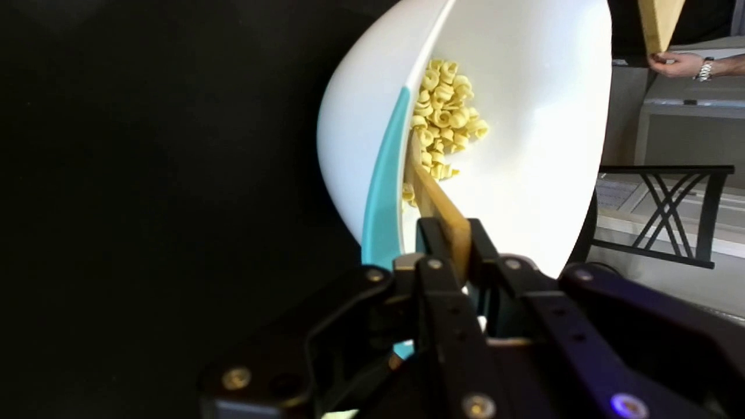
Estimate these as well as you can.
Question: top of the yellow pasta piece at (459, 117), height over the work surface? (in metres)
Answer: 0.049 m.

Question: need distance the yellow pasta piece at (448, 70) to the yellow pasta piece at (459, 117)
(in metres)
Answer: 0.046 m.

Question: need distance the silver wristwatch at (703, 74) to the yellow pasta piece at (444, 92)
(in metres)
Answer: 1.080 m.

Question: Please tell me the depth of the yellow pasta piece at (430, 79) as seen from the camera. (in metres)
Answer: 0.395 m.

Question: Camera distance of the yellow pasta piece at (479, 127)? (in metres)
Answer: 0.429 m.

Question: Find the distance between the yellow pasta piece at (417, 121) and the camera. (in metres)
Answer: 0.411 m.

